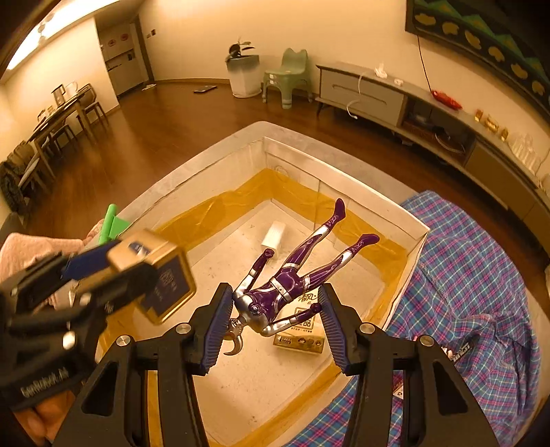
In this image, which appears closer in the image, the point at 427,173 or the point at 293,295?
the point at 293,295

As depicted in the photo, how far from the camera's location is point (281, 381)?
0.638 feet

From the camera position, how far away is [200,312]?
0.088m

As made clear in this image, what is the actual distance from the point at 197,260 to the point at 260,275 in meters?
0.095

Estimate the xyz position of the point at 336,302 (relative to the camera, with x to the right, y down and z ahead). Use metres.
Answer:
(0.030, 0.034, 0.097)

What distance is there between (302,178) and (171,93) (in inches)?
134.05

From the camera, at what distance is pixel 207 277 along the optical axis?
275 mm

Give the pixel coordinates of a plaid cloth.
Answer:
(481, 275)

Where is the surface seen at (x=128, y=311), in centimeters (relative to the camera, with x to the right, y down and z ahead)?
(-20.1, 10.6, 22.5)

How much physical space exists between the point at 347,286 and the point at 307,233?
0.096 metres

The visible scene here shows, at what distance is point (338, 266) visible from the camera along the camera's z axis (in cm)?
12.4

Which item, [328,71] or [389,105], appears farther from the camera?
[328,71]

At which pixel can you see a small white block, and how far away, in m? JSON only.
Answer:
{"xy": [274, 235], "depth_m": 0.273}

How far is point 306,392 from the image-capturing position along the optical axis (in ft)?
0.511

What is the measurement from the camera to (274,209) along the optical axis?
0.333 metres

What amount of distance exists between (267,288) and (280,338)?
0.120 meters

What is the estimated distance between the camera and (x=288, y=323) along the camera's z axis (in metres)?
0.112

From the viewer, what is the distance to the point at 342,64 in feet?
3.740

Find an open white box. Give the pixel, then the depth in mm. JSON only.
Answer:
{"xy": [417, 230], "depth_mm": 166}

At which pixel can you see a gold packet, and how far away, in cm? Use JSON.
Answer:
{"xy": [299, 338], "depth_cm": 20.0}

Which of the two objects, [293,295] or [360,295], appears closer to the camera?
[293,295]
